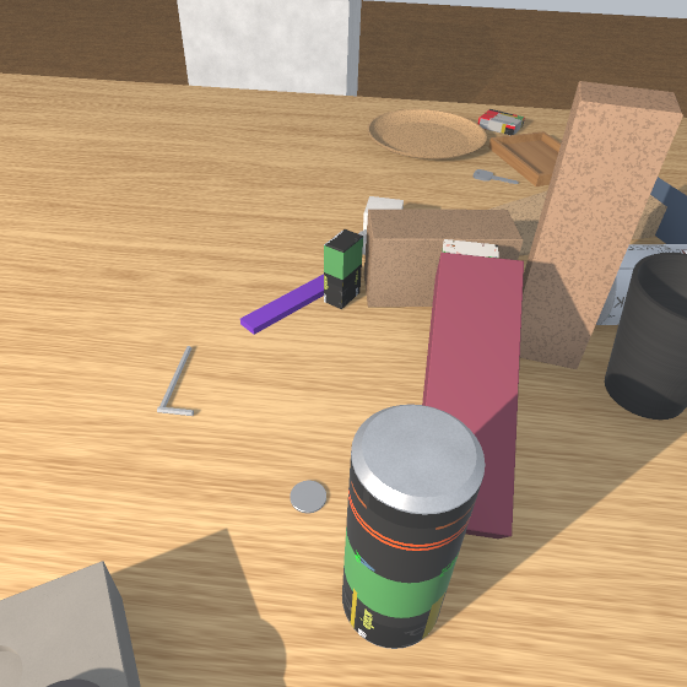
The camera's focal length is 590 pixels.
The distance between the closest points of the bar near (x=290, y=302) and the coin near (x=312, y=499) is 150 millimetres.
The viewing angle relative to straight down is 48 degrees.
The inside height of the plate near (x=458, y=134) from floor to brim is 11 millimetres.
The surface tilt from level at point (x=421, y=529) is 90 degrees.
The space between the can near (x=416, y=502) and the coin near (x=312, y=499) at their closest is 42 millimetres.
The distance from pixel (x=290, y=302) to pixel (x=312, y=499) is 193 millimetres.
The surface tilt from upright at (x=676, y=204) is 0 degrees.
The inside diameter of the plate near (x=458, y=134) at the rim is 151 millimetres.
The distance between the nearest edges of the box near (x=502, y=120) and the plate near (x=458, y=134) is 17 millimetres.
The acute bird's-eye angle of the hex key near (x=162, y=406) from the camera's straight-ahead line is 5 degrees.
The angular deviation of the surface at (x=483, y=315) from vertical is 62 degrees.
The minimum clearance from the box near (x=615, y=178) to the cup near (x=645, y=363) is 9 millimetres.
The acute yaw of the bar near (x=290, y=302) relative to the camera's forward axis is 44 degrees.
